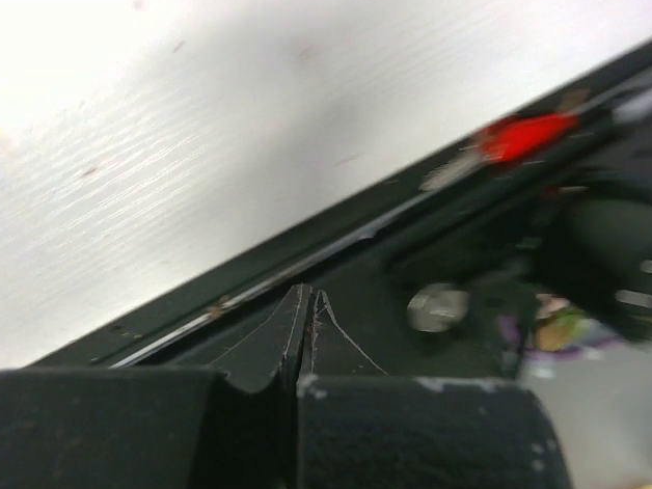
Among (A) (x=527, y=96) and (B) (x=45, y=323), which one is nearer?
(B) (x=45, y=323)

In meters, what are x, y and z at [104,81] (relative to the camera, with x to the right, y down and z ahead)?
(-0.072, -0.053, 0.131)

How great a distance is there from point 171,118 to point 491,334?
0.664 ft

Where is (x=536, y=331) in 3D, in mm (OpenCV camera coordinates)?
(132, 55, 254)

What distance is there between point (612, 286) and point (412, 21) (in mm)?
132

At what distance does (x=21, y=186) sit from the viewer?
13.6cm

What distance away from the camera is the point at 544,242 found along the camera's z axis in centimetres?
19.7

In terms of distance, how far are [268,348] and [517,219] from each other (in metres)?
0.159

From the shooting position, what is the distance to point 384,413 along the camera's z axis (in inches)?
1.23

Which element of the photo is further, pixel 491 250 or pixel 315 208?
pixel 491 250

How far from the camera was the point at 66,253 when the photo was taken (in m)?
0.151

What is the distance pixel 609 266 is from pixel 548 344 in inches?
4.51

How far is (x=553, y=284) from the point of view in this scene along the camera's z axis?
200mm

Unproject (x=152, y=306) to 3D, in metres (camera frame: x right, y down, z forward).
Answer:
(-0.077, 0.028, 0.179)

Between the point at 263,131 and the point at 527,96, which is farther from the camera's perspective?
the point at 527,96

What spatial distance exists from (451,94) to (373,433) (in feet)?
0.545

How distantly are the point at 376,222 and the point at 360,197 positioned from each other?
0.068 ft

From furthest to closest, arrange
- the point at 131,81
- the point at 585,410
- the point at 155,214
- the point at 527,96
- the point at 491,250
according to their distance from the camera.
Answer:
the point at 585,410, the point at 491,250, the point at 527,96, the point at 155,214, the point at 131,81

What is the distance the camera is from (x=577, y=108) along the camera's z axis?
0.201 metres

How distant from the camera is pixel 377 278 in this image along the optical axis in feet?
0.660

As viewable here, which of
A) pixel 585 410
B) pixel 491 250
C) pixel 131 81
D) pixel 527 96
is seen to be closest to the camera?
pixel 131 81

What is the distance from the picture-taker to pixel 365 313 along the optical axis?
209mm

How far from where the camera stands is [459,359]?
0.794ft
